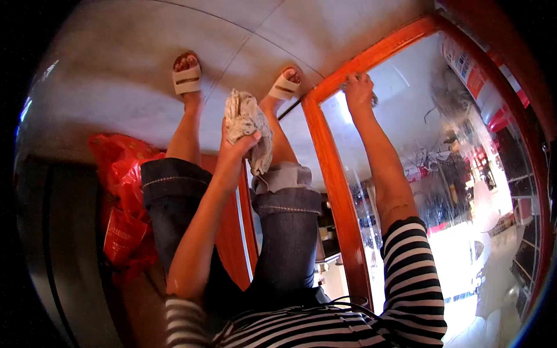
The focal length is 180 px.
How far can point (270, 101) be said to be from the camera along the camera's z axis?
542 millimetres

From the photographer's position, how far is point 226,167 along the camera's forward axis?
0.261 m

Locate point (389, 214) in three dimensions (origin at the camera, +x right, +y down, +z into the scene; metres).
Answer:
(0.162, 0.053, 0.253)

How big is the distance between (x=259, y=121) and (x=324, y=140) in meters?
0.315

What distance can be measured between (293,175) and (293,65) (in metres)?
0.364

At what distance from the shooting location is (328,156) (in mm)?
529

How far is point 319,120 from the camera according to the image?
563 millimetres

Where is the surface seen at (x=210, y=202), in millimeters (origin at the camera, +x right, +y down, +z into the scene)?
(-123, 33, 261)

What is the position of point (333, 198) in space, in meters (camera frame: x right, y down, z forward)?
(0.129, 0.049, 0.504)

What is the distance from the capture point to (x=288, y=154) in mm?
485

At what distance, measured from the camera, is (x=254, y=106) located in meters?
0.257

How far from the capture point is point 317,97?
57.0 cm

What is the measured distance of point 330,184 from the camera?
51.8 centimetres

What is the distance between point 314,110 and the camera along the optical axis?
57.7cm
